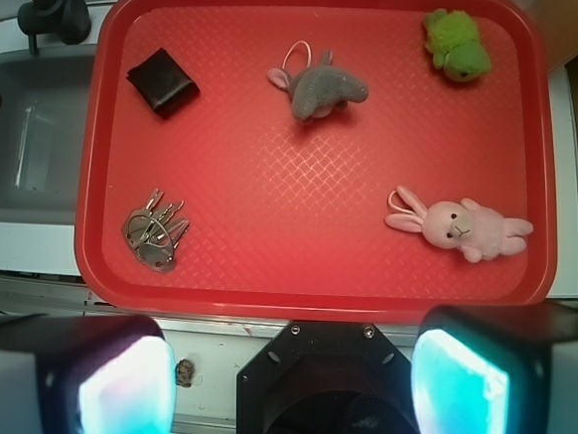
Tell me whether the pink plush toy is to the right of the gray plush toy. Yes, the pink plush toy is to the right of the gray one.
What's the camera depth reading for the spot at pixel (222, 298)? about 0.273 m
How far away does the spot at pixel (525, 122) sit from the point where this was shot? about 0.295 m
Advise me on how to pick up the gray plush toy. Grip it gently around the middle of its soft body, since it will squash under the fingers.
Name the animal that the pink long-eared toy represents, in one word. Rabbit
